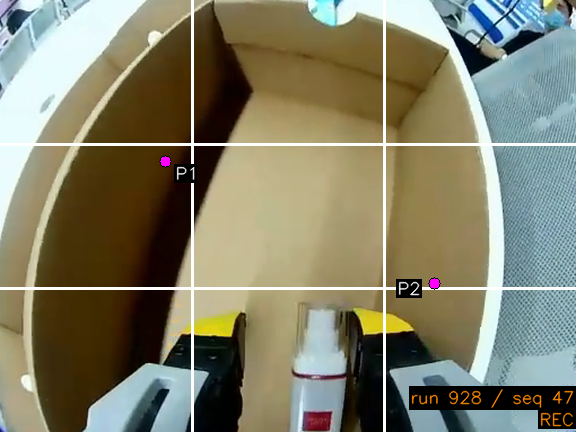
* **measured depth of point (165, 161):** 12 centimeters
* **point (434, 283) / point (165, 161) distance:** 15 centimeters
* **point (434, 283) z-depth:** 9 centimeters
